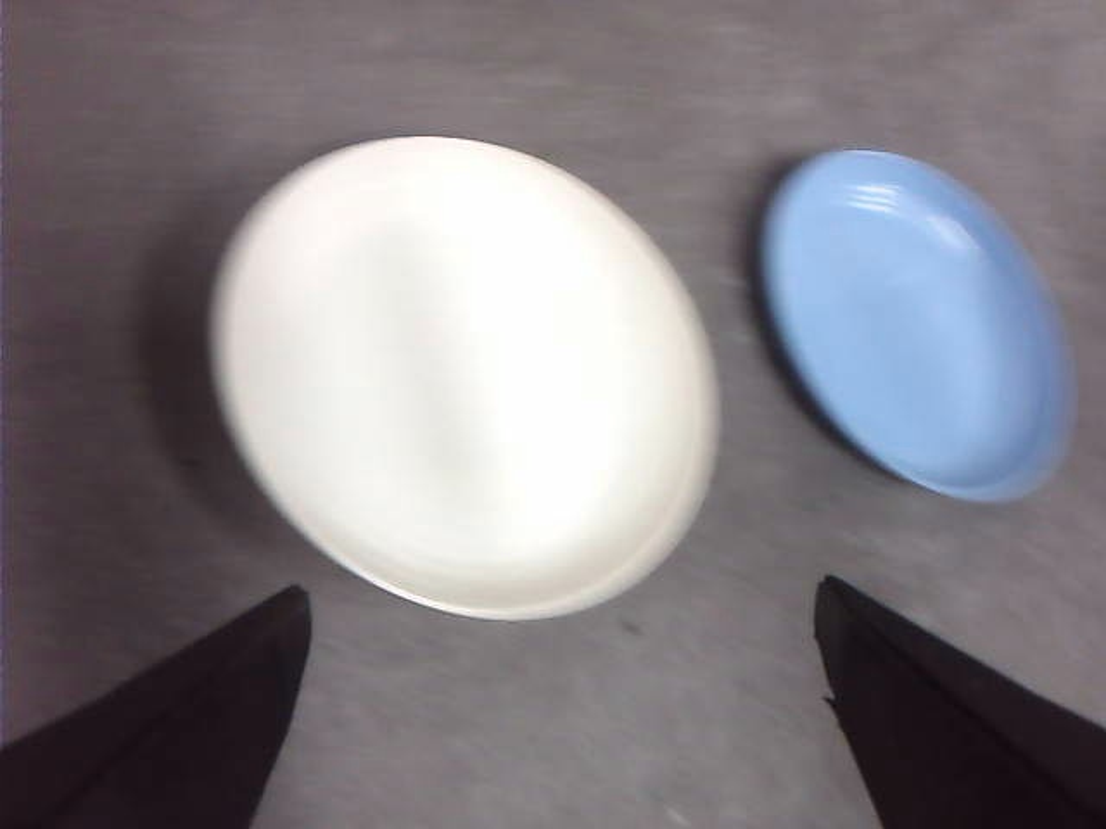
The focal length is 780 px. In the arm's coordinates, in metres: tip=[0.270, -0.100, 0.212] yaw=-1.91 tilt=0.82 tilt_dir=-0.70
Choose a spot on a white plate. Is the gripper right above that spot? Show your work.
White plate: at (467, 372)
Where the gripper would land: (386, 686)
Error right in the image ≈ 0.023 m
Error up in the image ≈ 0.128 m
Image right, in the arm's axes = (cos(yaw), sin(yaw)) = (cos(-1.91), sin(-1.91)) = (-0.333, -0.943)
Image up, in the arm's axes = (-sin(yaw), cos(yaw)) = (0.943, -0.333)
Move = error right × image right + error up × image up = 0.023 × (-0.333, -0.943) + 0.128 × (0.943, -0.333) = (0.113, -0.064) m
Goal = tip + move = (0.270, -0.100) + (0.113, -0.064) = (0.383, -0.164) m
Length of the move = √(0.113² + (-0.064)²) = 0.130 m
Lined up (within 0.02 m)? 0.130 ≥ 0.02, so no
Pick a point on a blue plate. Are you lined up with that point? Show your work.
Blue plate: at (916, 318)
Where the gripper would land: (386, 686)
Error right in the image ≈ 0.285 m
Error up in the image ≈ 0.205 m
Image right, in the arm's axes = (cos(yaw), sin(yaw)) = (cos(-1.91), sin(-1.91)) = (-0.333, -0.943)
Image up, in the arm's axes = (-sin(yaw), cos(yaw)) = (0.943, -0.333)
Move = error right × image right + error up × image up = 0.285 × (-0.333, -0.943) + 0.205 × (0.943, -0.333) = (0.098, -0.337) m
Goal = tip + move = (0.270, -0.100) + (0.098, -0.337) = (0.368, -0.437) m
Length of the move = √(0.098² + (-0.337)²) = 0.351 m
Lined up (within 0.02 m)? 0.351 ≥ 0.02, so no
